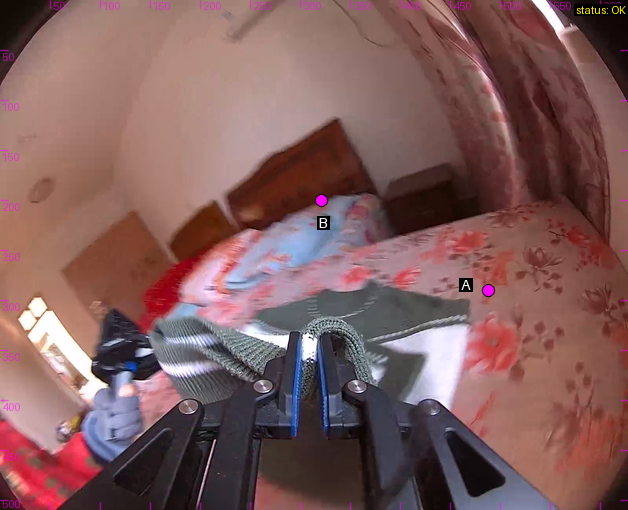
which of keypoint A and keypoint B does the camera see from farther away Keypoint B.
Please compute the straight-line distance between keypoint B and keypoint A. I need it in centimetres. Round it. Approx. 170 centimeters.
